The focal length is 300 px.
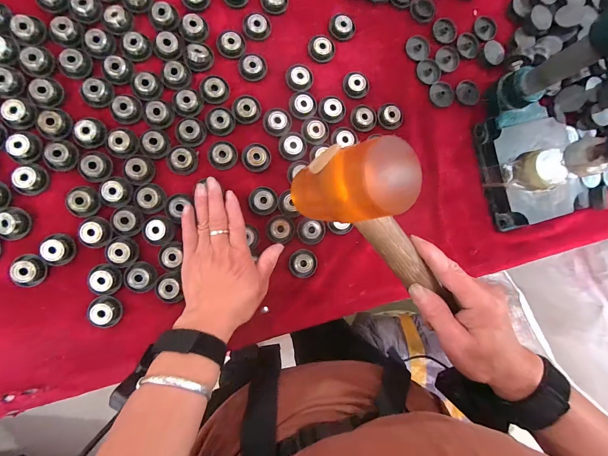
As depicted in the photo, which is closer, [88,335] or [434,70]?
[88,335]

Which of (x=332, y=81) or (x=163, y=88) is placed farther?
(x=332, y=81)

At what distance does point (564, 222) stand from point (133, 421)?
53.9 centimetres

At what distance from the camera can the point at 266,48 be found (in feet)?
1.172

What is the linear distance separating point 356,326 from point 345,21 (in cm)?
62.0

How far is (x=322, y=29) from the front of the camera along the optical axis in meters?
0.369

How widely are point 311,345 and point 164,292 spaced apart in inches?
16.94

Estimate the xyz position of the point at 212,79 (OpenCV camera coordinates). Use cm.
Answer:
(-10.5, -17.0, 33.7)

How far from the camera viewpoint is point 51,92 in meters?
0.310

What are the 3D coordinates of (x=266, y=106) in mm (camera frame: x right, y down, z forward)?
(-44, -144, 349)

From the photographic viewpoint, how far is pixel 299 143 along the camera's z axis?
0.352 metres

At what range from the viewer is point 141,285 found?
316mm

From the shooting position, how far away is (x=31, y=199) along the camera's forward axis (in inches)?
12.17

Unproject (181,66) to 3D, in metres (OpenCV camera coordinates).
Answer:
(-0.136, -0.179, 0.329)

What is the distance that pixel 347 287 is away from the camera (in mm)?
365

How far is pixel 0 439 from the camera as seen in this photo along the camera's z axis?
101.2cm

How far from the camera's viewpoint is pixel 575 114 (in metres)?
0.412

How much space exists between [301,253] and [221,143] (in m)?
0.157

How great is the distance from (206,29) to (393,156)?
0.976 feet

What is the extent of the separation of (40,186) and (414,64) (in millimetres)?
461

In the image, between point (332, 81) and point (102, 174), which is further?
point (332, 81)
